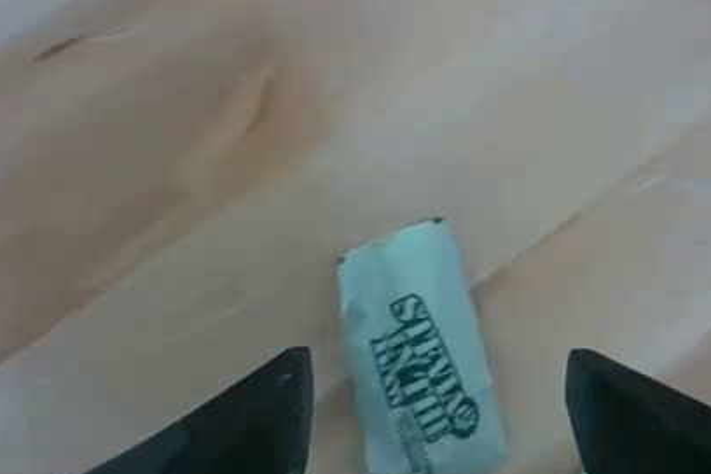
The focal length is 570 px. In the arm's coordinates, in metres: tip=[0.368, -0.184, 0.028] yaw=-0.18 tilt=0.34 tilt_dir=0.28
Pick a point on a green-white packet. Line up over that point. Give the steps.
Green-white packet: pixel (427, 403)
Spot straight below the gripper: (427, 359)
Gap right in the image: about 0.000 m
Gap up in the image: about -0.009 m
Image right, in the arm's axes = (cos(yaw), sin(yaw)) = (cos(-0.18), sin(-0.18)) = (0.984, -0.179)
Image up, in the arm's axes = (-sin(yaw), cos(yaw)) = (0.179, 0.984)
Move = gap right * image right + gap up * image up = 0.000 * (0.984, -0.179) + (-0.009) * (0.179, 0.984) = (-0.002, -0.009) m
Goal = tip + move = (0.368, -0.184) + (-0.002, -0.009) = (0.366, -0.193) m
Distance to move = sqrt((-0.002)^2 + (-0.009)^2) = 0.009 m
Lined up already (within 0.02 m)? 0.009 < 0.02, so yes
